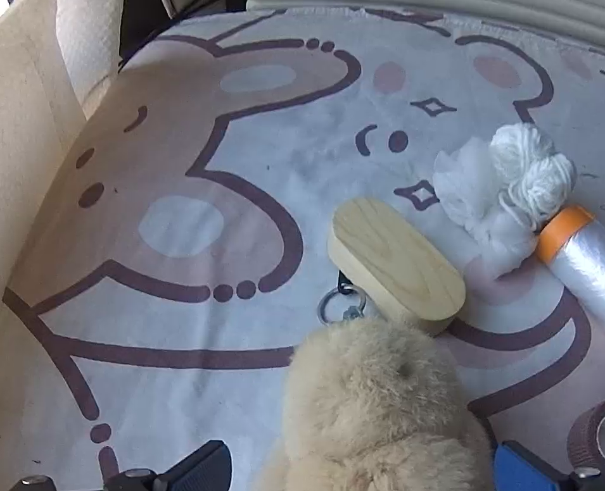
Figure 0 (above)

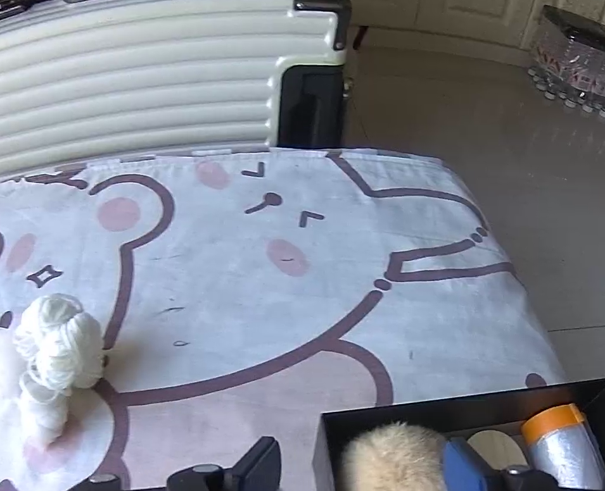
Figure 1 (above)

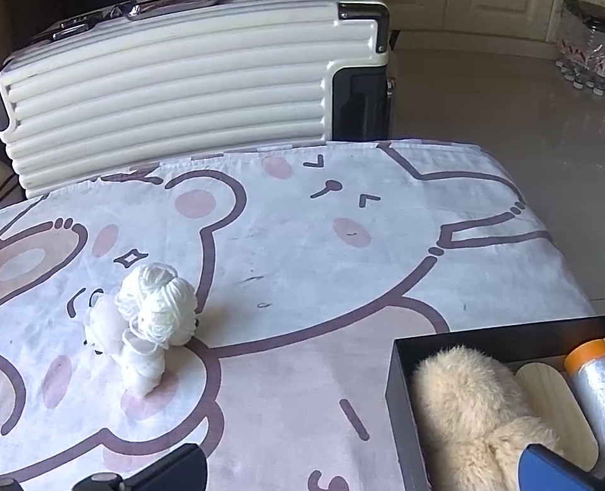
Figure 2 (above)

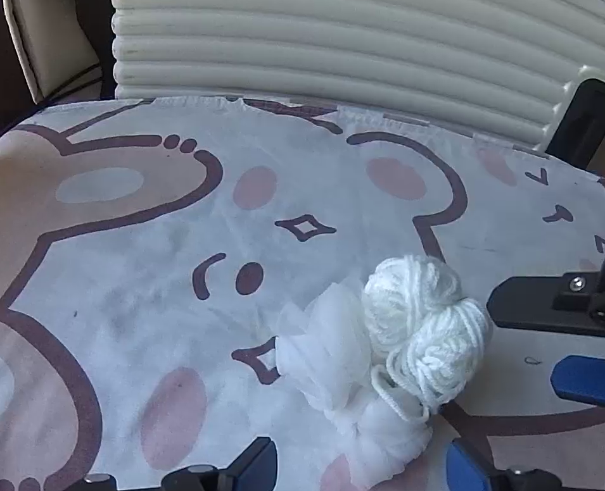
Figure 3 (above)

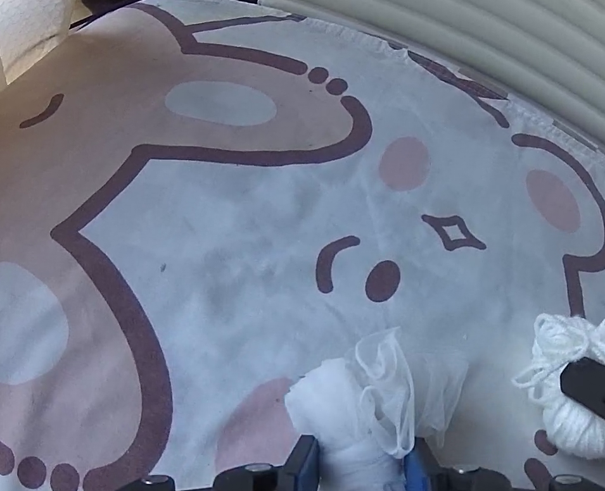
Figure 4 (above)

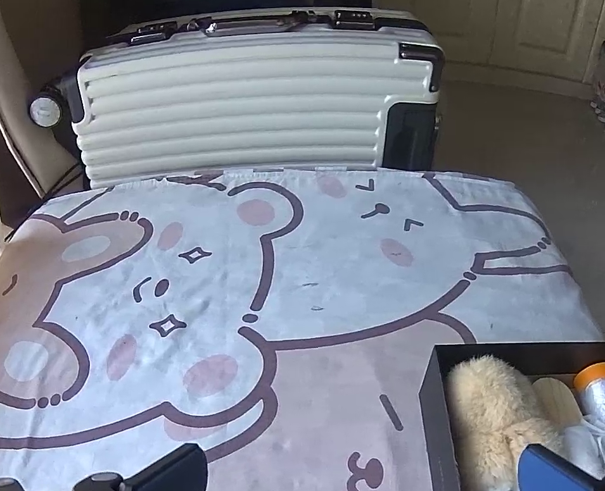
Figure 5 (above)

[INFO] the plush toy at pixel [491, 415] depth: 0.283 metres
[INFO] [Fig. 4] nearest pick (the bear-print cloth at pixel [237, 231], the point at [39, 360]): The point at [39, 360]
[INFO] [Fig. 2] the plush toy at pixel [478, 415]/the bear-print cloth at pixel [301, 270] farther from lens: The bear-print cloth
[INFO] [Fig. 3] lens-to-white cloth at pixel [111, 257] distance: 0.268 metres
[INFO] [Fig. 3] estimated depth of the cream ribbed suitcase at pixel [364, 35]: 0.368 metres
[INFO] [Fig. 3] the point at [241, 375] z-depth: 0.217 metres
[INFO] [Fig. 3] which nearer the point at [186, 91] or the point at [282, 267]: The point at [282, 267]
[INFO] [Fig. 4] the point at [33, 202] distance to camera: 0.212 metres
